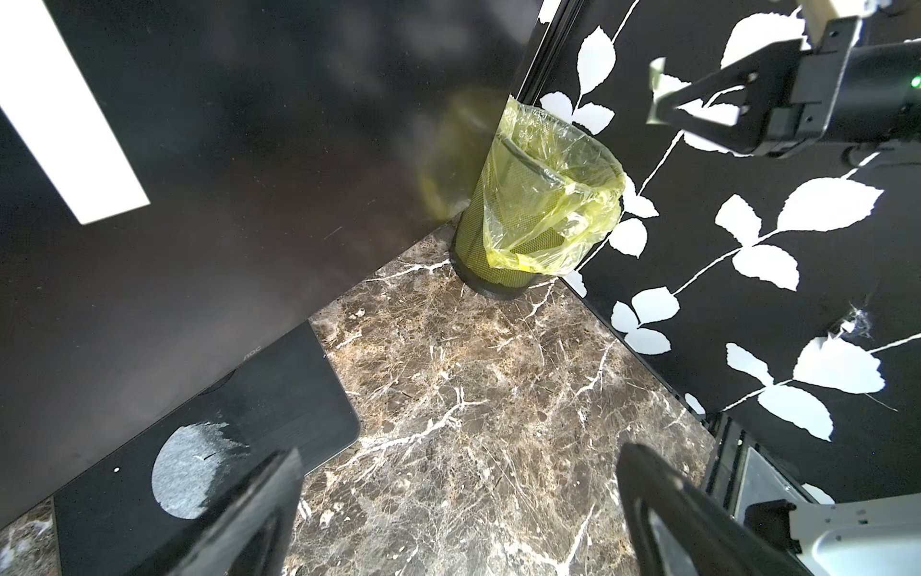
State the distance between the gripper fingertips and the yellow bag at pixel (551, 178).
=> 0.395 m
